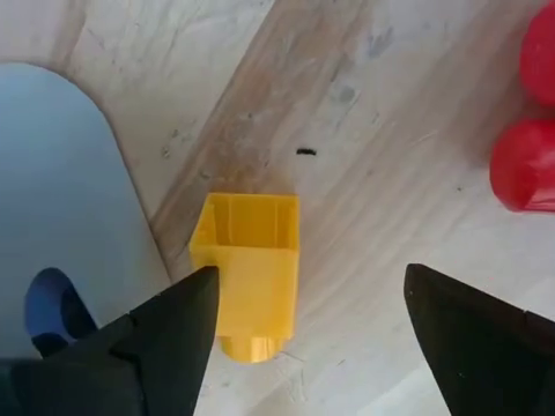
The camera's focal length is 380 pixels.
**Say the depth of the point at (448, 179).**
The point at (448, 179) has a depth from the camera of 4.9in.

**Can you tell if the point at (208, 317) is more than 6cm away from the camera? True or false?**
true

